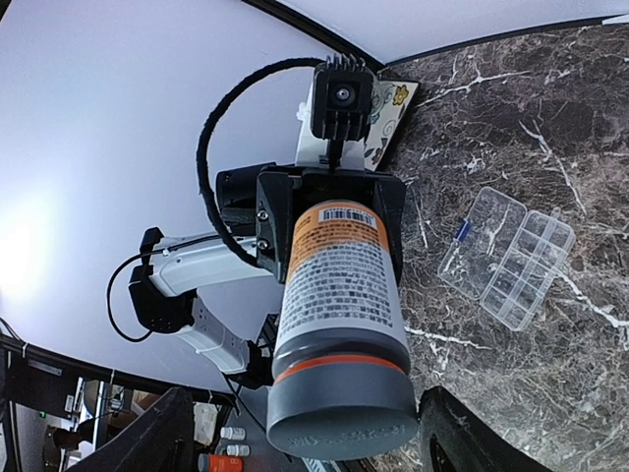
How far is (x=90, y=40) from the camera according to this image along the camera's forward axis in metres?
0.560

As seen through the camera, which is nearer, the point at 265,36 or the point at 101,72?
the point at 101,72

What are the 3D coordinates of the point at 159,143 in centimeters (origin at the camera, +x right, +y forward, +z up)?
(-32.5, 68.6, 20.9)

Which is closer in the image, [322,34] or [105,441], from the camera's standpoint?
[322,34]

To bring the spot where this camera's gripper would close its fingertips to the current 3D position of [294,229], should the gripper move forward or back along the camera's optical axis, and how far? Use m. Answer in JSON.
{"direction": "forward", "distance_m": 0.082}

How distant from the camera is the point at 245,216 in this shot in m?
0.318

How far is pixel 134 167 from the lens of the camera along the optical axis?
2.219ft

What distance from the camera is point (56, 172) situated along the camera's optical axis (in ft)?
1.984

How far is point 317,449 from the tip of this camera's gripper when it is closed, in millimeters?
26

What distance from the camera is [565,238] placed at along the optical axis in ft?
0.954

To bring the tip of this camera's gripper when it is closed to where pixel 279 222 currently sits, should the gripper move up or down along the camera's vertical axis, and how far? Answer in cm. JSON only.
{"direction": "up", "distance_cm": 5.9}

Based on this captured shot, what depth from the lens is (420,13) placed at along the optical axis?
520 millimetres

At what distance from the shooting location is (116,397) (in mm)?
908

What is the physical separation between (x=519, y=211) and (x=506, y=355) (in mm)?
172

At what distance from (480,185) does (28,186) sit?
888 mm

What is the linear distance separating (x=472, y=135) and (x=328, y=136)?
356 mm

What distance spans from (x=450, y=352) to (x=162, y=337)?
694 mm

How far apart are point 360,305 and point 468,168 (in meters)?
0.419

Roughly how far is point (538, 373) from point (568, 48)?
422 mm

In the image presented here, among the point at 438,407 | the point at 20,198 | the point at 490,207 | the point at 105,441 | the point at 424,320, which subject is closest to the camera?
the point at 438,407

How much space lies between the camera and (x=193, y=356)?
0.833 meters

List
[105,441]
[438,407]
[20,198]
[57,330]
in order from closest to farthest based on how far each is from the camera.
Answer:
[438,407], [20,198], [57,330], [105,441]

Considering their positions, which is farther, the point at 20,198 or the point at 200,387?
the point at 200,387

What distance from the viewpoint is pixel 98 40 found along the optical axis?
56.7 cm

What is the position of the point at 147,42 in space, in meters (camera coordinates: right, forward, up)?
(-0.353, 0.614, 0.434)

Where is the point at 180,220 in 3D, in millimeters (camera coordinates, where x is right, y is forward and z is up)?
(-290, 746, 37)

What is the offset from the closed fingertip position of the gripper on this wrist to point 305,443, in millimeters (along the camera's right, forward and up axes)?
(0, 7, -19)
